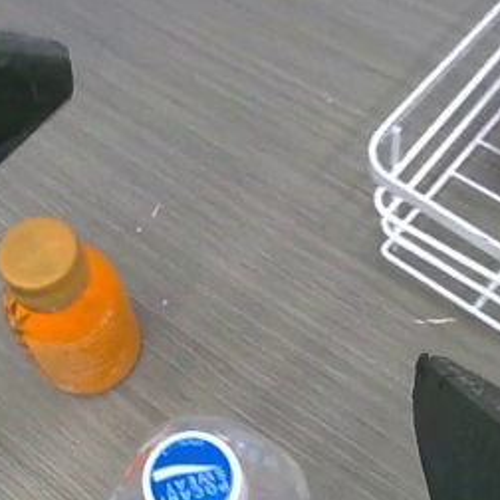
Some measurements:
Answer with the object that is smaller in real life, the blue-topped cap located at [191, 479] or the orange bottle. The blue-topped cap
Which direction, right or left, gets the orange bottle over to the blue-topped cap located at [191, 479]? Right
In the image, to move the orange bottle to the blue-topped cap located at [191, 479], is the direction down or up? Down
in terms of distance from the camera, is the blue-topped cap located at [191, 479] farther or closer than the orange bottle? Closer
